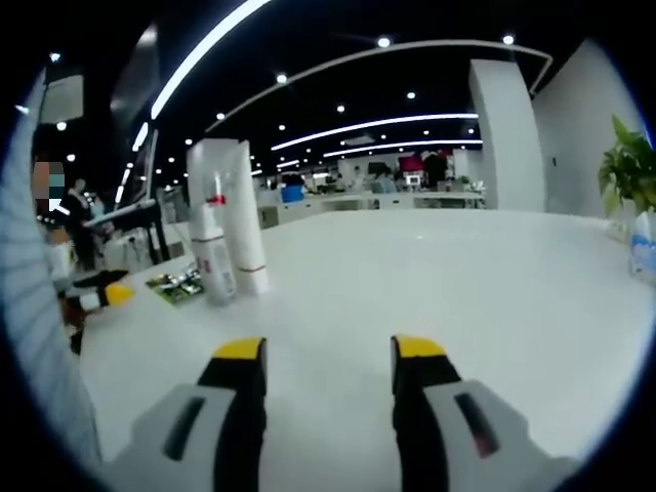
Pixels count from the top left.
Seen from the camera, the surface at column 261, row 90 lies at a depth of 2609 millimetres.
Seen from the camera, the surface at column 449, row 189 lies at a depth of 2815 millimetres.
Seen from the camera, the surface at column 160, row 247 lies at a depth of 711 millimetres.
